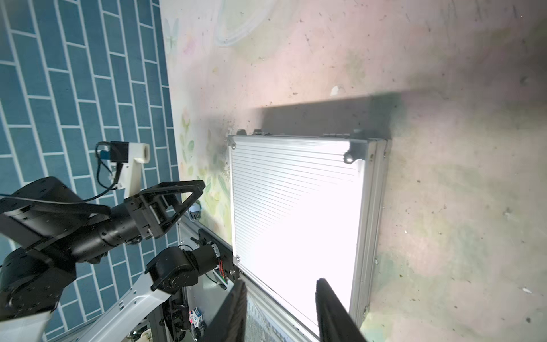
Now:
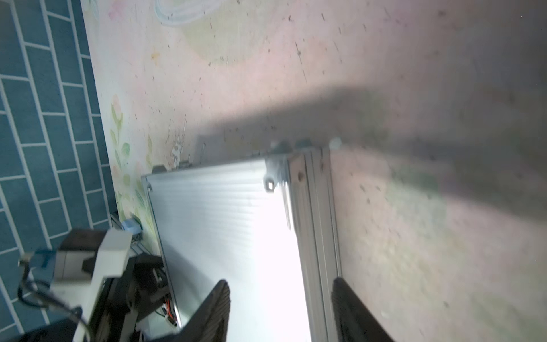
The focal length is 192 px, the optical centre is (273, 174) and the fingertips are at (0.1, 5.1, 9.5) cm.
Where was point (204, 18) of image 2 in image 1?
[248, 35]
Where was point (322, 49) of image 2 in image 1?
[321, 33]
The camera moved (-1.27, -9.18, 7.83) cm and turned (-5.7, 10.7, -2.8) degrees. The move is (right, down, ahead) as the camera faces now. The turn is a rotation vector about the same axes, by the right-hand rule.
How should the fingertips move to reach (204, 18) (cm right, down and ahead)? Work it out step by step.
In image 1: (248, 35)
Lens distortion: small, but non-square pixels can throw off triangulation
Depth by eye ≈ 20.6 cm
Right of the camera ≈ -7.4 cm
Down from the camera ≈ -15.7 cm
Offset = (right, down, depth) - fingertips = (-7.4, -15.7, 20.6) - (0.1, 5.1, 9.5) = (-7.5, -20.8, 11.1) cm
Would the fingertips close on that exact spot? no
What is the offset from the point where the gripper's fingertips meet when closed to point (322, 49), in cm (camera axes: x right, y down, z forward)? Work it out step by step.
In image 1: (321, 33)
Lens distortion: small, but non-square pixels can throw off triangulation
Depth by eye ≈ 14.5 cm
Right of the camera ≈ 3.7 cm
Down from the camera ≈ -8.8 cm
Offset = (right, down, depth) - fingertips = (3.7, -8.8, 14.5) - (0.1, 5.1, 9.5) = (3.6, -13.9, 5.0) cm
Would the fingertips close on that exact spot? no
